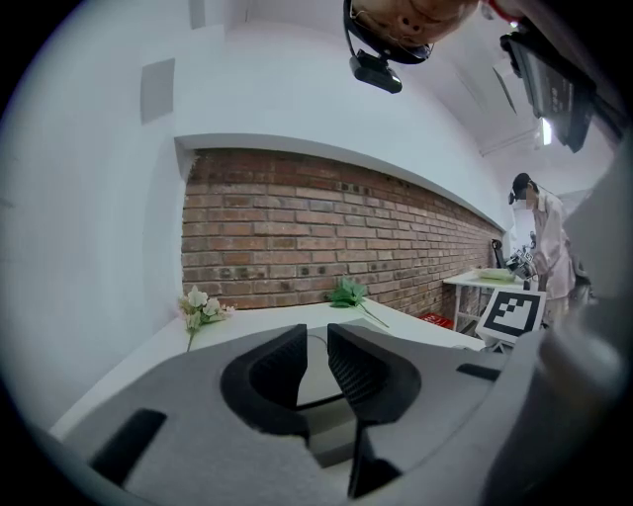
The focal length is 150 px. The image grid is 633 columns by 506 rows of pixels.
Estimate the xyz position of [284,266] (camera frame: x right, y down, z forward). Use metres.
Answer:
(-0.136, 0.060, 0.607)

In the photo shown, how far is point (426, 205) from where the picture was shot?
37.71 inches

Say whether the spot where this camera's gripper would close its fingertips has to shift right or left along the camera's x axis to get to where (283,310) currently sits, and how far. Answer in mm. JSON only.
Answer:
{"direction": "left", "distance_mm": 140}

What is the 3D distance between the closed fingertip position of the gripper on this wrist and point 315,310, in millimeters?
484

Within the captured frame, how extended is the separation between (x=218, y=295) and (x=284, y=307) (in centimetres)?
27.2

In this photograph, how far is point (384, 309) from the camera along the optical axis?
0.525 meters

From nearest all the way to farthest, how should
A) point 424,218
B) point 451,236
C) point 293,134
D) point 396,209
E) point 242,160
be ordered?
point 293,134
point 242,160
point 396,209
point 424,218
point 451,236

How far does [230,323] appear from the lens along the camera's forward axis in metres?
0.411

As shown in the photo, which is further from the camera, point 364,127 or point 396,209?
point 396,209

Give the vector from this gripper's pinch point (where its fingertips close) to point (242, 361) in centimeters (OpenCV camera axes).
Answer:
(-4.3, -0.2, -5.4)

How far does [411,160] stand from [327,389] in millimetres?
1060

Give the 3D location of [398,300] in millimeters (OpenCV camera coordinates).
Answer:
(487, 295, 809)

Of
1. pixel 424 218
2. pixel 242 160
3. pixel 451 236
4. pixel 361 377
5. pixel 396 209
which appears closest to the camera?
pixel 361 377

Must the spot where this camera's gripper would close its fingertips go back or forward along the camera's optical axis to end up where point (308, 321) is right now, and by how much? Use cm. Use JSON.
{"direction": "forward", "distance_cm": 35.4}

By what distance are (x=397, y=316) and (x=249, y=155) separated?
889 mm

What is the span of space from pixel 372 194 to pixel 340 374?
0.861 metres

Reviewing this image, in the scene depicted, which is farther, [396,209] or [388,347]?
[396,209]

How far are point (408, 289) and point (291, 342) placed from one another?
38.71 inches

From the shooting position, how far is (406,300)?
833mm

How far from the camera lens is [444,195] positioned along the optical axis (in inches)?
37.54

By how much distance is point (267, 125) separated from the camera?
0.453 m

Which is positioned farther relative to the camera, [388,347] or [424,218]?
[424,218]

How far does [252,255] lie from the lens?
0.567 metres

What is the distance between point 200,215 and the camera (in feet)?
1.648

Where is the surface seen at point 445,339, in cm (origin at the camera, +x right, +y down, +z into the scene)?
(32.3, 22.1, 27.4)

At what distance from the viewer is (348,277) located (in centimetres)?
70.3

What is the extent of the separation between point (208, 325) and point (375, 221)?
86.4cm
